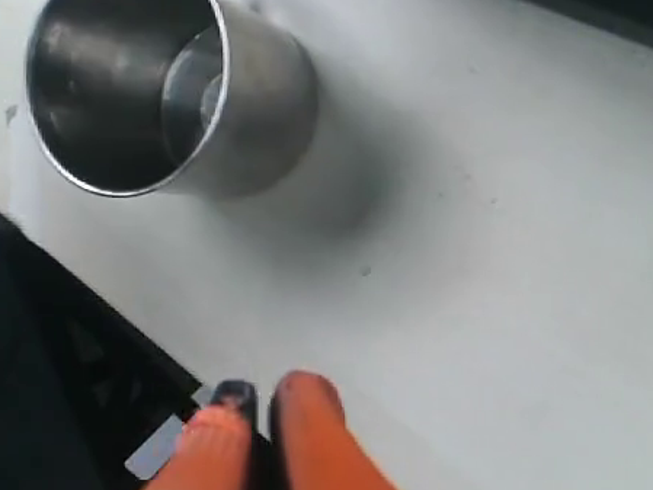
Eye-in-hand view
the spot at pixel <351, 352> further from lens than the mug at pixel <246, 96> Yep.
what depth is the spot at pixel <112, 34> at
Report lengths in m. Around 0.278 m.
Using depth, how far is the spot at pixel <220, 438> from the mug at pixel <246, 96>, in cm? Estimated: 16.1 cm.
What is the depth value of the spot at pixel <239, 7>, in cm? 25.0 cm from the camera.
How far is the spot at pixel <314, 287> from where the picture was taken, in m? Close to 0.298 m.
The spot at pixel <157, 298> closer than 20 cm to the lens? Nope.
